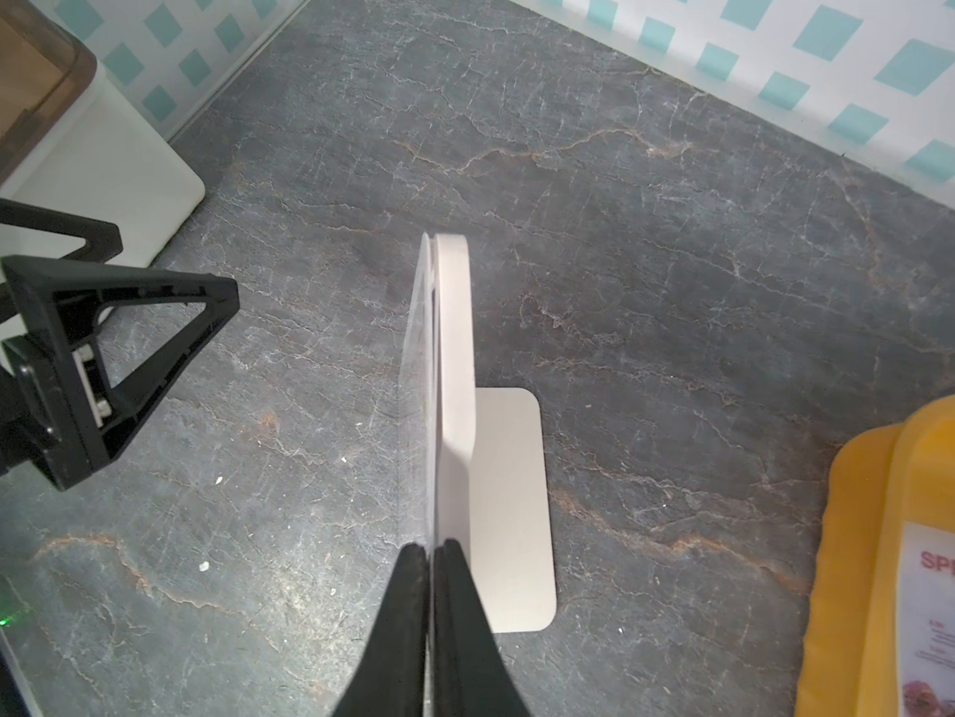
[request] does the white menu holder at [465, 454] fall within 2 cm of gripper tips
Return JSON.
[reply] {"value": false}
